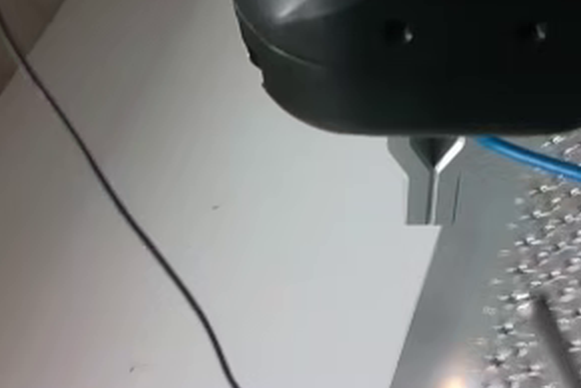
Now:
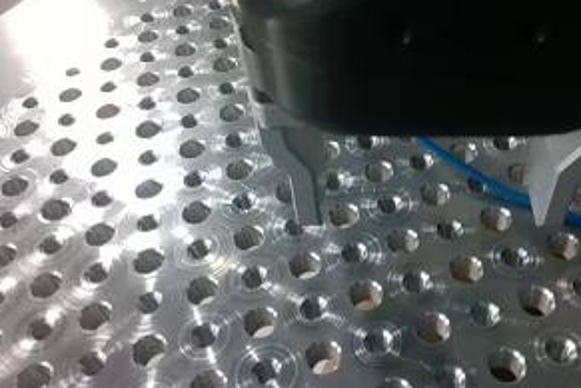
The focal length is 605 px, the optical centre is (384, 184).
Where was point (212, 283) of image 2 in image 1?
out of view
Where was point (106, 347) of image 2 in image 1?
out of view
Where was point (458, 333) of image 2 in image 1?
out of view
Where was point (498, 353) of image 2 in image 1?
out of view
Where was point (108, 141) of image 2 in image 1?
out of view
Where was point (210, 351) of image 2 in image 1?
out of view
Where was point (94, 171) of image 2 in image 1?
out of view
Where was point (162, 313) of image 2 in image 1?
out of view
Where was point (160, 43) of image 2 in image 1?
out of view
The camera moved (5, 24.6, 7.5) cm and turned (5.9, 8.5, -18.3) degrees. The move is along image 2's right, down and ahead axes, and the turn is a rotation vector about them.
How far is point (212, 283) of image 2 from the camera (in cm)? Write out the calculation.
In image 1: out of view, so can't triangulate
Depth ≈ 16.9 cm
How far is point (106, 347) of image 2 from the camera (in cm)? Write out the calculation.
In image 1: out of view, so can't triangulate
Depth ≈ 15.8 cm
